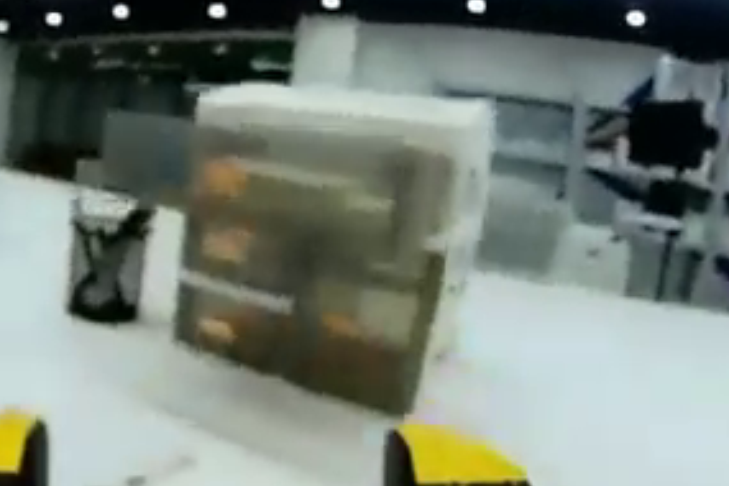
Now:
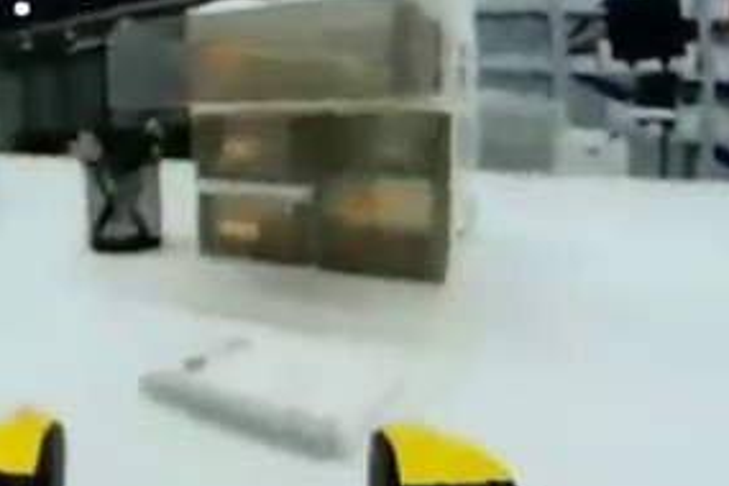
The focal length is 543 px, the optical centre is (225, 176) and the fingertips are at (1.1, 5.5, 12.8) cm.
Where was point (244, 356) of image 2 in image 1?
[188, 478]
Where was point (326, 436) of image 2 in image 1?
out of view
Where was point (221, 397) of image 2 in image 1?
out of view
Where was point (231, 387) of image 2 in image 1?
out of view
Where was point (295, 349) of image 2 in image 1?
[240, 479]
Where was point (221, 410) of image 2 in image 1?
out of view
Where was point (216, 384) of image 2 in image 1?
out of view
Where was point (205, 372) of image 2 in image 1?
out of view
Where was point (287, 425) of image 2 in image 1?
out of view
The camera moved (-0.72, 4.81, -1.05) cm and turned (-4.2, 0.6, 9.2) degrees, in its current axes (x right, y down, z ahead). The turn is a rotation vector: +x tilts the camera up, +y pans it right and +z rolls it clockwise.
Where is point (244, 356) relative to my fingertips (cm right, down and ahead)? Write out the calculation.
Match in image 1: (188, 478)
Lens distortion: too large to triangulate
Estimated depth ≈ 27.9 cm
Right of the camera ≈ 1.0 cm
Down from the camera ≈ 9.6 cm
Offset = (right, down, depth) - fingertips = (1.0, 9.6, 27.9) - (1.1, 5.5, 12.8) = (-0.1, 4.1, 15.1) cm
Would the fingertips close on that exact spot? no
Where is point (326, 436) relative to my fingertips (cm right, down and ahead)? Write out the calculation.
Match in image 1: out of view, so can't triangulate
Estimated depth ≈ 20.5 cm
Right of the camera ≈ 4.2 cm
Down from the camera ≈ 10.8 cm
Offset = (right, down, depth) - fingertips = (4.2, 10.8, 20.5) - (1.1, 5.5, 12.8) = (3.1, 5.3, 7.7) cm
Would the fingertips close on that exact spot? no
